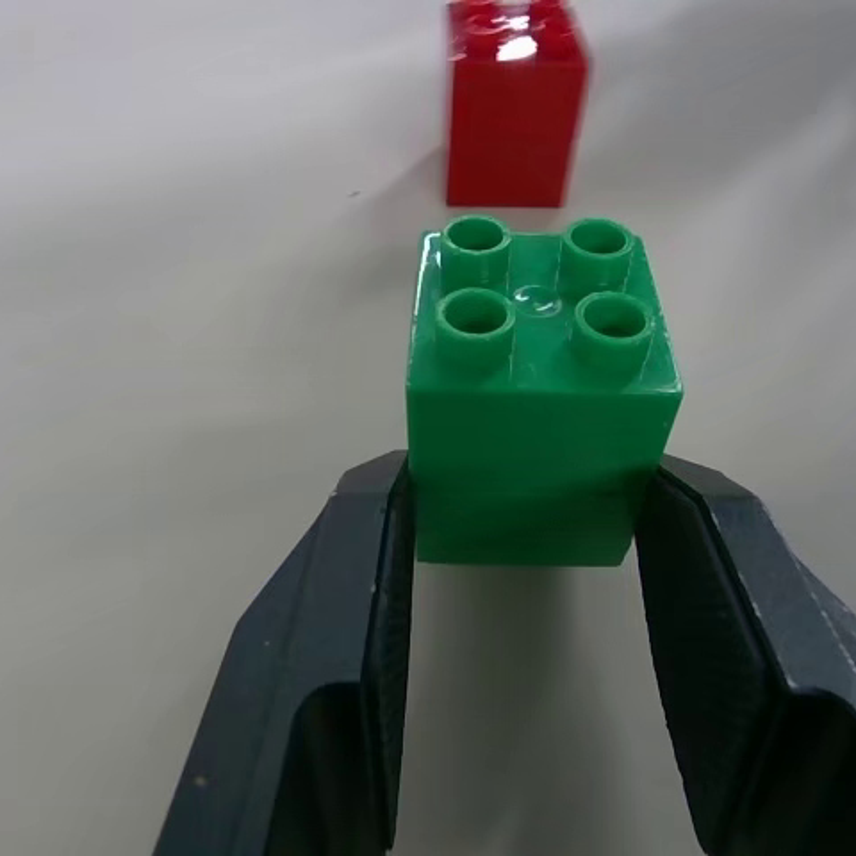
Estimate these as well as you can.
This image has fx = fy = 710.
Would the red cube located at column 514, row 106 need a longer hook than the green cube located at column 541, row 384 to pull it in to the camera?
=> yes
Is it correct to say that the green cube located at column 541, row 384 sits farther from the camera than the red cube located at column 514, row 106?
=> no
